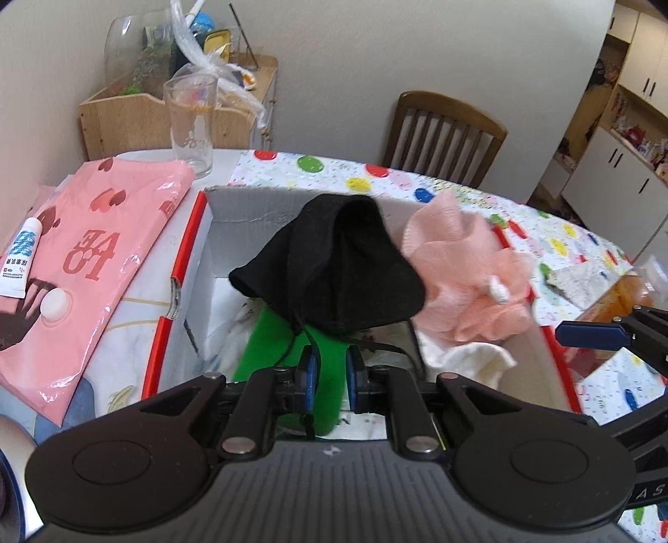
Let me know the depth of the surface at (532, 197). 2328 mm from the camera.
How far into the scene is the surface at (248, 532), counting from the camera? Roughly 36 mm.
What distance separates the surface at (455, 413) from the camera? I'd say 74 mm.
